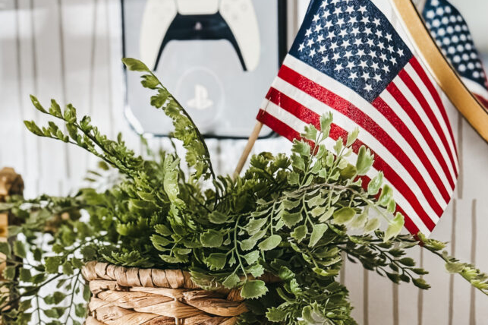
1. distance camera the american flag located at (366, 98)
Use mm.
744 millimetres
